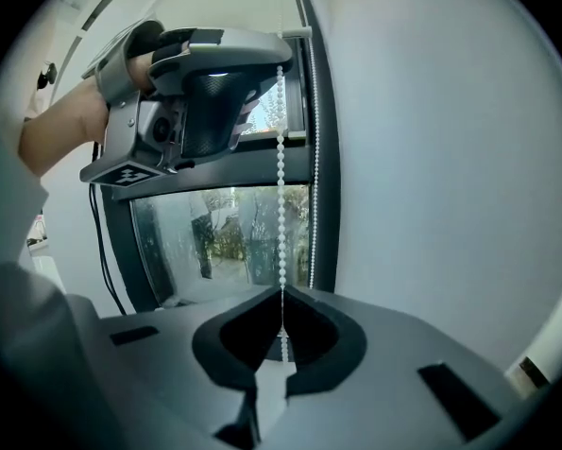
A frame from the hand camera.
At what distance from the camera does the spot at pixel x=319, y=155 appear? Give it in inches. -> 7.8in from the camera.
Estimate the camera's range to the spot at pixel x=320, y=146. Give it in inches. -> Close to 7.7in.
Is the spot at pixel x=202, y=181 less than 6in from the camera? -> No
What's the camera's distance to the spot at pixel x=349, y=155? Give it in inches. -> Looks like 6.6in.
